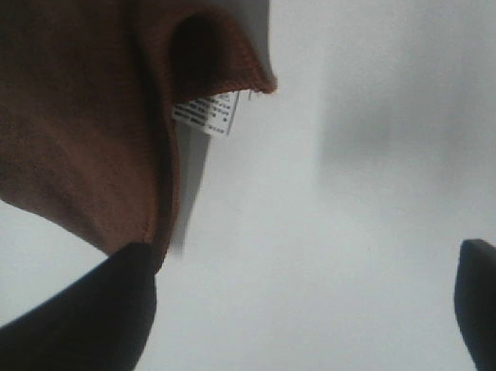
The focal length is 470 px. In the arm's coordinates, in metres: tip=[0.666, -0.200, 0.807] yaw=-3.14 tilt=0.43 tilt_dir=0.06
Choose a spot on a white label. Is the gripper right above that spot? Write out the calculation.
White label: at (211, 113)
Spot straight below the gripper: (366, 188)
Offset right in the picture ≈ -0.065 m
Offset up in the picture ≈ 0.018 m
Picture right, in the arm's axes = (cos(yaw), sin(yaw)) = (cos(-3.14), sin(-3.14)) = (-1.000, -0.002)
Picture up, in the arm's axes = (-sin(yaw), cos(yaw)) = (0.002, -1.000)
Move = offset right · picture right + offset up · picture up = -0.065 · (-1.000, -0.002) + 0.018 · (0.002, -1.000) = (0.065, -0.018) m
Goal = tip + move = (0.666, -0.200) + (0.065, -0.018) = (0.731, -0.218) m
Distance to move = √(0.065² + (-0.018)²) = 0.067 m
Lined up (within 0.02 m)? 0.067 ≥ 0.02, so no
